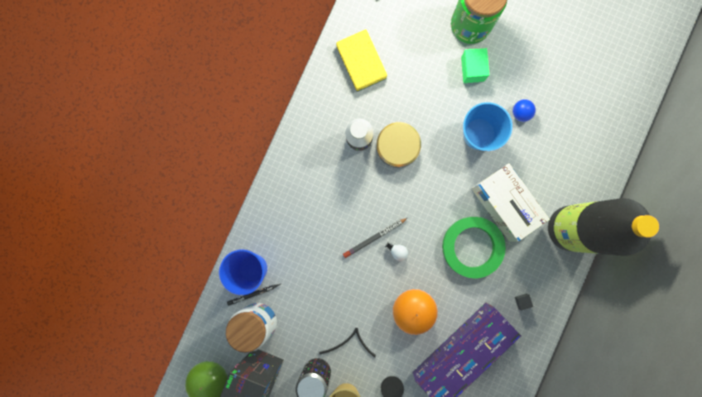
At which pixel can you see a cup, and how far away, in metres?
(487,126), 1.145 metres

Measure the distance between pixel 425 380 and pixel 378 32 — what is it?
2.172 feet

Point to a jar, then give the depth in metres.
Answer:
[251,327], 1.013 metres

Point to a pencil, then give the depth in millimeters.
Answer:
(373,237), 1132 millimeters

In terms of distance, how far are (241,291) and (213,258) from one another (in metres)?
1.071

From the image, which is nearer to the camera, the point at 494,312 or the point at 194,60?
the point at 494,312

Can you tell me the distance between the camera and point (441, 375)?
1.048 meters

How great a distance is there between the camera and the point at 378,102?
1.157 m

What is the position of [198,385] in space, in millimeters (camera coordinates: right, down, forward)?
(-273, 336, 1062)

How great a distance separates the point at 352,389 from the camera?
1.052m

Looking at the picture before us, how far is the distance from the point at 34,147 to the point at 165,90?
0.509 metres

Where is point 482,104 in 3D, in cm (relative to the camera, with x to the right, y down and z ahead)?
(23.7, -17.0, 107.2)

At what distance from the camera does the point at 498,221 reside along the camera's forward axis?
3.622 ft

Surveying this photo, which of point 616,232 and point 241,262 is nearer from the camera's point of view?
point 616,232

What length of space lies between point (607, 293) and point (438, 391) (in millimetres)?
339

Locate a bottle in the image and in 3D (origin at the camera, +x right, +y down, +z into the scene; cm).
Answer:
(603, 227), at (37.7, 4.4, 88.8)

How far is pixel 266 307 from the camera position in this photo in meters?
1.116

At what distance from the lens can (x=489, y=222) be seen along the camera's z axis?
1114mm

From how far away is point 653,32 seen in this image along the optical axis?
115.2 centimetres

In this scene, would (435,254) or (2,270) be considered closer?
(435,254)

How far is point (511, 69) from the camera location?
115.5 cm
